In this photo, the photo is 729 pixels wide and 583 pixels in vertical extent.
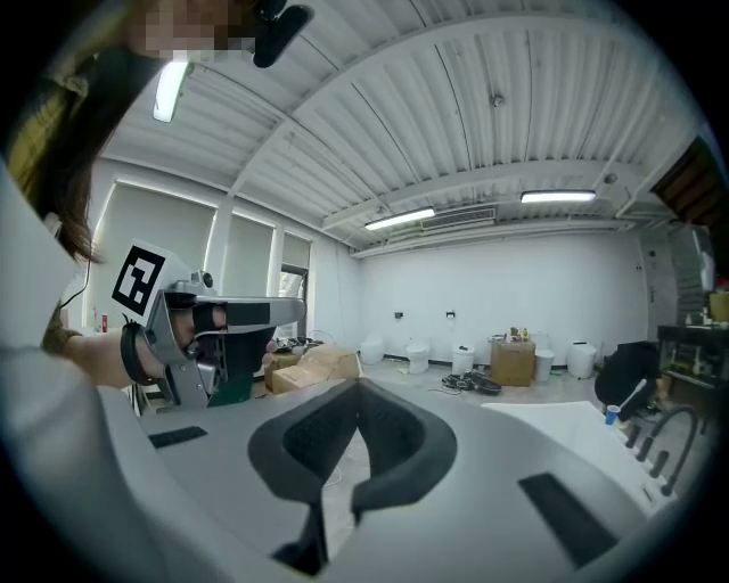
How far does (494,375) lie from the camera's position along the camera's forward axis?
80.00 inches

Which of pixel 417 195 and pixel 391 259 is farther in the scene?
pixel 391 259

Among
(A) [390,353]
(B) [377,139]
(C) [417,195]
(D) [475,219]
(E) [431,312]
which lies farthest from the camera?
(A) [390,353]

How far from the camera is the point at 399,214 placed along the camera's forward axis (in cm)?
248.6

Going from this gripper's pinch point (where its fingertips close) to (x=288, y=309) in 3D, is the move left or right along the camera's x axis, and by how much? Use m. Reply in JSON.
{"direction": "left", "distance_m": 0.061}

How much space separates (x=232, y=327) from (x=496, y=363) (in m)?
3.042

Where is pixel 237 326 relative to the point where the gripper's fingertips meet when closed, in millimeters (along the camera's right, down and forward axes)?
(-101, -25, 23)

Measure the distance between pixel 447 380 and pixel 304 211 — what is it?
141.68 inches

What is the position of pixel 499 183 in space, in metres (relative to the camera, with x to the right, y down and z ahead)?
(1.955, -1.555, 1.786)

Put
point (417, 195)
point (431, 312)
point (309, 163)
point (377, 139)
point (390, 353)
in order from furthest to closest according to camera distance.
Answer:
1. point (390, 353)
2. point (431, 312)
3. point (417, 195)
4. point (309, 163)
5. point (377, 139)

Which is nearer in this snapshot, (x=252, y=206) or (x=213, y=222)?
(x=213, y=222)

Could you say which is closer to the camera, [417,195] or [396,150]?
[396,150]

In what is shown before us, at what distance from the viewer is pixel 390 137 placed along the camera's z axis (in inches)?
55.64

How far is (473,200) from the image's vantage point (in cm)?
226.3

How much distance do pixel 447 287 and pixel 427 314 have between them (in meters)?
0.686

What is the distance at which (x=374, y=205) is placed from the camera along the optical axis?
8.033 feet

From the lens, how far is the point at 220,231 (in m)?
1.908

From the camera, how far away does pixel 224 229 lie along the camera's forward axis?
6.417 ft

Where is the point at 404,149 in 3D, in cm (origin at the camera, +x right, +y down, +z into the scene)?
(49.3, -161.7, 156.2)

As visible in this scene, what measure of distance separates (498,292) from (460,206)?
1701mm

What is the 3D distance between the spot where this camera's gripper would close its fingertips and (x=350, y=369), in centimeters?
181.1

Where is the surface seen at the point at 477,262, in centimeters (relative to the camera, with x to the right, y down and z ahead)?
(227.3, -61.1, 294.2)

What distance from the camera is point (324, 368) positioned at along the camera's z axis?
5.438 ft

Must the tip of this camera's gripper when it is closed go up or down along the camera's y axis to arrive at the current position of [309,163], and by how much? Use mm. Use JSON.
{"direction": "up", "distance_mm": 1648}

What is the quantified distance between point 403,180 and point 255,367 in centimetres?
261.8

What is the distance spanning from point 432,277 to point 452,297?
0.600m

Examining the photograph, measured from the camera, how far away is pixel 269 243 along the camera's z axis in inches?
102.88
